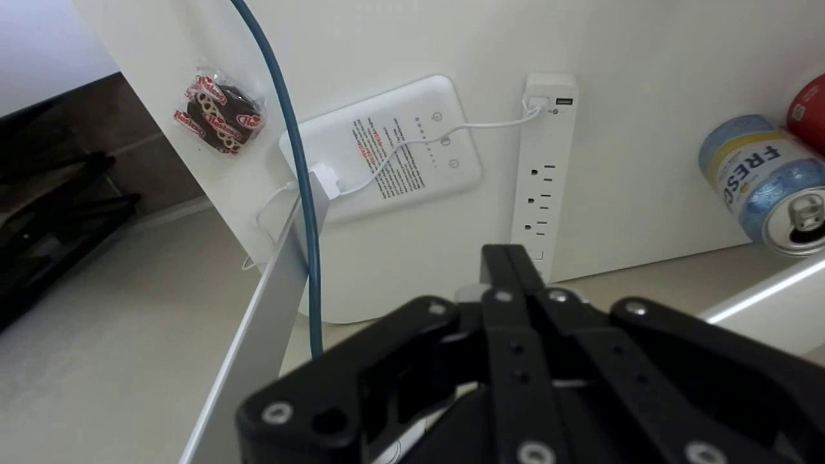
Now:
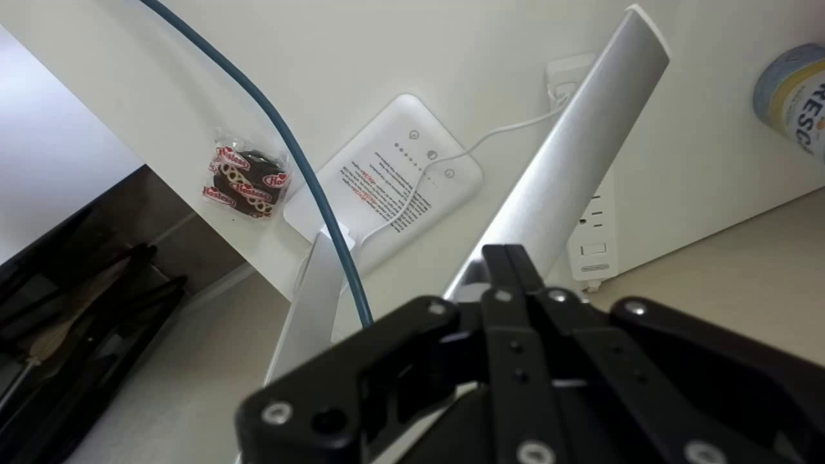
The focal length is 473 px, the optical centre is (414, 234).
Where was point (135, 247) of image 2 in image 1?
[92, 153]
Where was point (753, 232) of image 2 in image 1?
[673, 271]
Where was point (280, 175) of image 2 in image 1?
[254, 117]
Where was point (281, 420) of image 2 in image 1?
on the gripper
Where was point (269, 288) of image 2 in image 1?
[223, 225]
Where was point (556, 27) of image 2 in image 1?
[544, 42]
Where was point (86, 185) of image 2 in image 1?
[52, 78]
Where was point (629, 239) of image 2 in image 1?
[566, 253]
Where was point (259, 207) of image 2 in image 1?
[227, 143]
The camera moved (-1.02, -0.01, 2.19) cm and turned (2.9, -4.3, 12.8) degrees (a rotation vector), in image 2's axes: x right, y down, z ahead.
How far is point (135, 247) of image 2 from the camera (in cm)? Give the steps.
Match in image 1: (92, 153)
Lens distortion: small
Without the rotation = (92, 153) rotated by (-2.9, 4.3, -12.8) degrees = (136, 246)
Shift in x = 136 - 135 = 1 px, too small to triangulate
Depth ≈ 148.9 cm
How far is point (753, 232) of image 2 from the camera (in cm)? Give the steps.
Match in image 1: (673, 271)
Lens distortion: small
Without the rotation = (673, 271) rotated by (-2.9, 4.3, -12.8) degrees = (726, 232)
Shift in x = 726 - 753 = -27 px
Pixels from centre = 726 - 414 = 312 px
Depth = (focal length · move right - pixels from centre · move ahead) / shift = (473 · (-1.02) - 312 · 2.19) / (-27) = (-482.46 - 683.28) / (-27) = -1165.74 / (-27) = 43.2 cm
